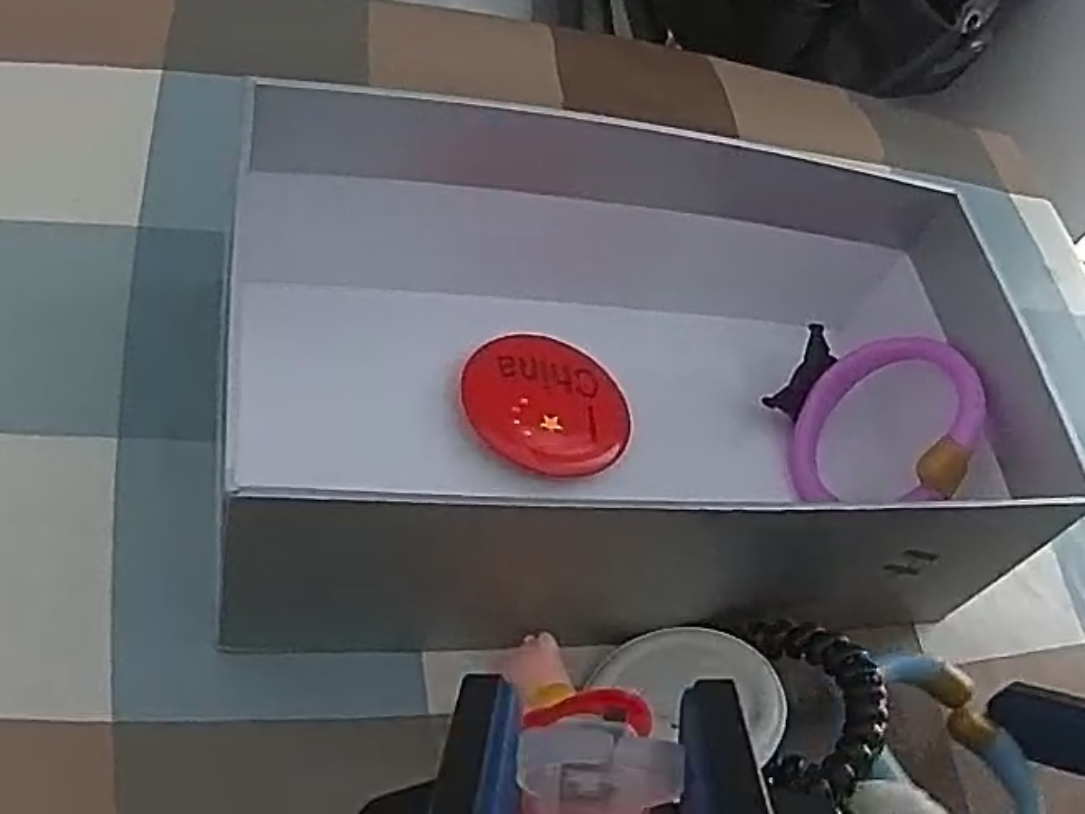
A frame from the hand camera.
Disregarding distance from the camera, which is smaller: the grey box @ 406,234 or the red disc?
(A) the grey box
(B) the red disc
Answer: (B) the red disc
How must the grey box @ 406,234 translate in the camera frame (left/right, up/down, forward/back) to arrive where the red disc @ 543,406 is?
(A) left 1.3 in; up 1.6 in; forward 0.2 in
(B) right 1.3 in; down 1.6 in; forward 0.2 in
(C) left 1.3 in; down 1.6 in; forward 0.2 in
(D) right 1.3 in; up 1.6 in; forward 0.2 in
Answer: (B) right 1.3 in; down 1.6 in; forward 0.2 in
